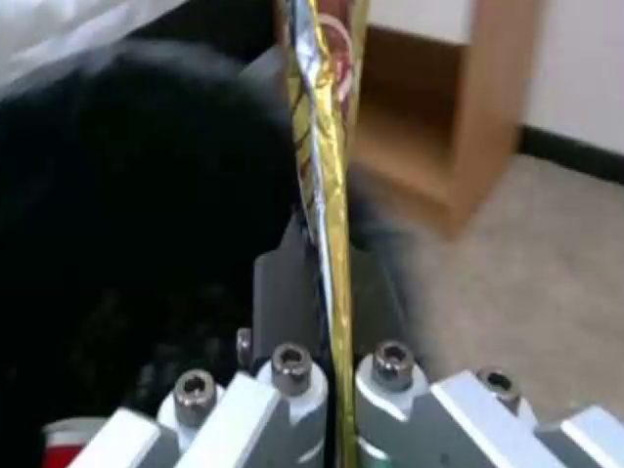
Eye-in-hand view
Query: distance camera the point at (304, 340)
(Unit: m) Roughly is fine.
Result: 0.10
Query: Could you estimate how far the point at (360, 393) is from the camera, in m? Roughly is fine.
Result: 0.09
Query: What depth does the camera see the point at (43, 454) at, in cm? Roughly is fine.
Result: 26
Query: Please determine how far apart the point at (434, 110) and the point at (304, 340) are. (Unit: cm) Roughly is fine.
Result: 103
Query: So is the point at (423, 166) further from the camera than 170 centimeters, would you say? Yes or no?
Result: No.
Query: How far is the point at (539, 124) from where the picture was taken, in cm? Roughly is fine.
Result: 106
